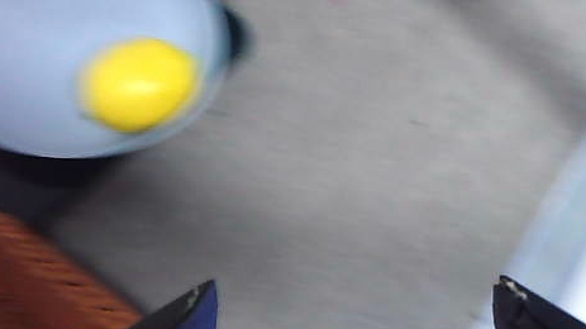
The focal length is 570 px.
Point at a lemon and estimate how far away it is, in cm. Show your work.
Location: (136, 86)
Edges: (132, 40), (149, 128)
Span in the image = √((149 − 132)² + (128 − 40)²) = 90 px
Real span ≈ 6.1 cm
Distance = focal length × real span / span in the image = 570 × 6.1 / 90 = 38.6 cm
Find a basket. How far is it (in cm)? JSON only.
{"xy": [6, 294], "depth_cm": 35.1}
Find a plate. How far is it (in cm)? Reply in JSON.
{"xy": [19, 15], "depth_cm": 44.4}
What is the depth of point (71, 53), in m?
0.441
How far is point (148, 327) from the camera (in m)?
0.105
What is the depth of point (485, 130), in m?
0.502
